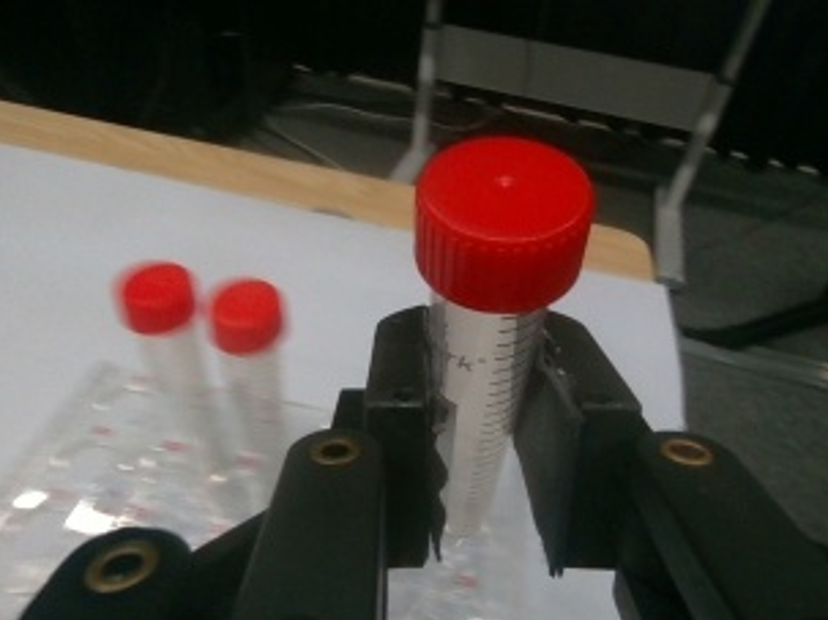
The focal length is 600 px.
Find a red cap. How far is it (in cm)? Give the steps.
Pixel: (504, 189)
Endpoints: (505, 137), (505, 312)
Apparent size = 312 − 137 = 175 px
Physical size ≈ 1.9 cm
Depth = focal length × physical size / apparent size = 600 × 1.9 / 175 = 6.5 cm
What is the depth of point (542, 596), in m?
0.235
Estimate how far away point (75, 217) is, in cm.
39.7
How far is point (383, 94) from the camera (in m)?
2.145
